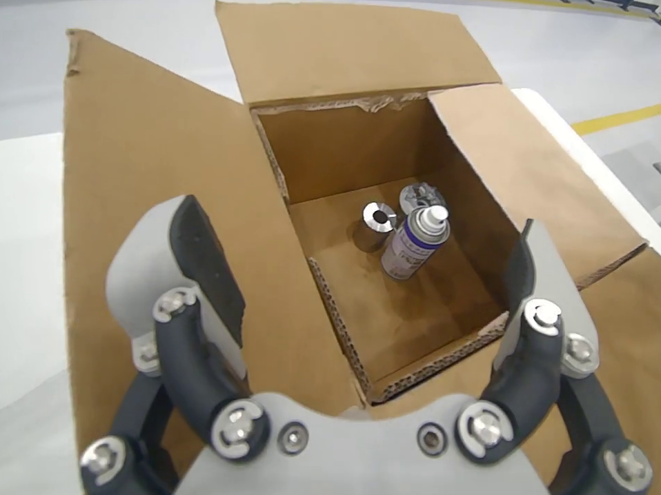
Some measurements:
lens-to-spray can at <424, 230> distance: 31.3 centimeters
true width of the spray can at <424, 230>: 4.1 centimeters
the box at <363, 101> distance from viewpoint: 32.4 centimeters
